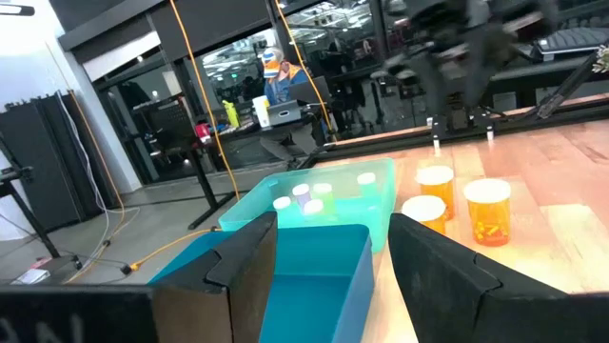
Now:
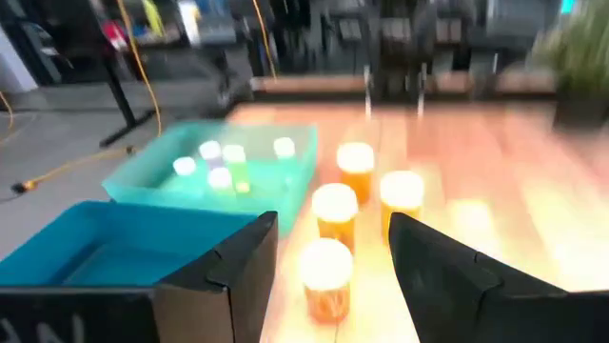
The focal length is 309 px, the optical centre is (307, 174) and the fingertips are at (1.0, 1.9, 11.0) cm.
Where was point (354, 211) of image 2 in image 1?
[444, 212]
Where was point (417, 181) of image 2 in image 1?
[501, 182]
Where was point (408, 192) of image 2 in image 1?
[498, 193]
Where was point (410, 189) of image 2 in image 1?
[499, 191]
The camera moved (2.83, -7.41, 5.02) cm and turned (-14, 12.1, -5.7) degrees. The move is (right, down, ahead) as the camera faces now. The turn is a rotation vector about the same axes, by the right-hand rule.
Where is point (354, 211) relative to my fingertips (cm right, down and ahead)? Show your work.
Same point in image 1: (444, 212)
Lens distortion: small
Corrected for the turn = (444, 212) rotated by (14, -12.1, 5.7) degrees = (371, 145)
Parallax in y = 145 - 211 = -66 px
Pixels from centre = 145 - 174 = -29 px
Depth = (focal length * move down - pixels from centre * move ahead) / parallax = (309 * (-7.41) - (-29) * 5.02) / (-66) = (-2289.69 - (-145.58)) / (-66) = -2144.11 / (-66) = 32.5 cm
Right of the camera = (x - centre x) * depth / focal length = (354 - 307) * 32.5 / 309 = 4.9 cm
Down from the camera = (y - centre y) * depth / focal length = (211 - 174) * 32.5 / 309 = 3.9 cm
Offset = (right, down, depth) - fingertips = (4.9, 3.9, 32.5) - (1.0, 1.9, 11.0) = (3.9, 2.0, 21.5) cm
Would the fingertips close on that exact spot? no
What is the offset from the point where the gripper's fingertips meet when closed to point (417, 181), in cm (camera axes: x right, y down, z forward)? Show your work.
Same point in image 1: (501, 182)
Lens distortion: small
Corrected for the turn = (501, 182) rotated by (14, -12.1, 5.7) degrees = (424, 123)
Parallax in y = 123 - 181 = -58 px
Pixels from centre = 123 - 174 = -51 px
Depth = (focal length * move down - pixels from centre * move ahead) / parallax = (309 * (-7.41) - (-51) * 5.02) / (-58) = (-2289.69 - (-256.02)) / (-58) = -2033.67 / (-58) = 35.1 cm
Right of the camera = (x - centre x) * depth / focal length = (417 - 307) * 35.1 / 309 = 12.5 cm
Down from the camera = (y - centre y) * depth / focal length = (181 - 174) * 35.1 / 309 = 0.8 cm
Offset = (right, down, depth) - fingertips = (12.5, 0.8, 35.1) - (1.0, 1.9, 11.0) = (11.5, -1.1, 24.1) cm
Would the fingertips close on that exact spot? no
